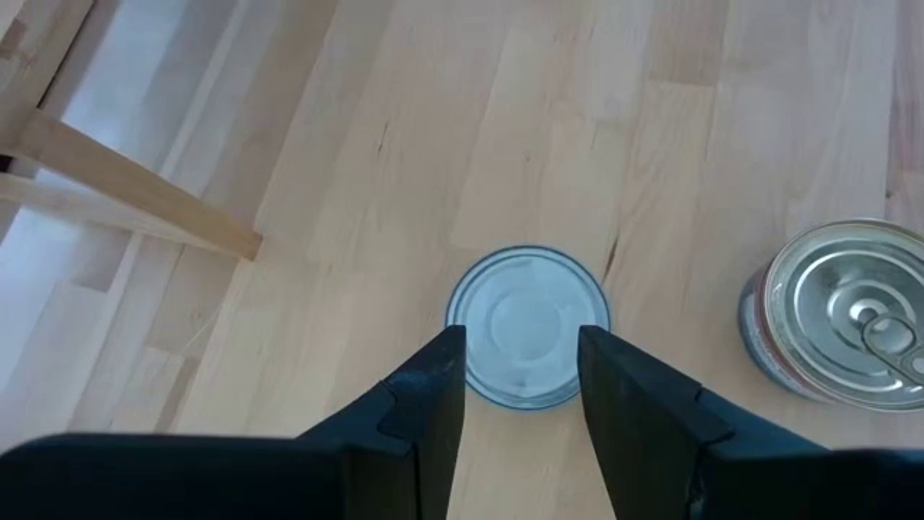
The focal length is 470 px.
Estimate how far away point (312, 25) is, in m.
0.358
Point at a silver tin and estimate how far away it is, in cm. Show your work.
Position in the image: (832, 301)
Edges: (831, 224), (831, 400)
Size in pixels = 400 - 224 = 176 px
Real size: about 8.0 cm
Distance from the camera = focal length * real size / size in pixels = 470 * 8.0 / 176 = 21.4 cm
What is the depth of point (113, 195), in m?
0.216
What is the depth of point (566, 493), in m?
0.242
